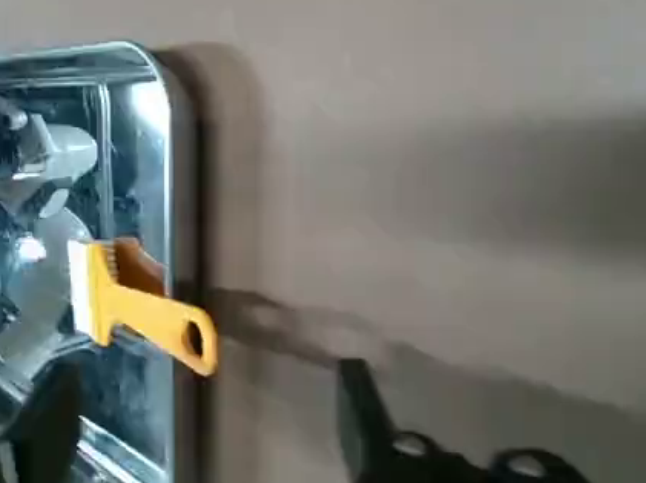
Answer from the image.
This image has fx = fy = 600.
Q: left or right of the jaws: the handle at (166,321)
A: left
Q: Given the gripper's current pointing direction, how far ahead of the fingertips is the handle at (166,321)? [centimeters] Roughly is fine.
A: 4 cm
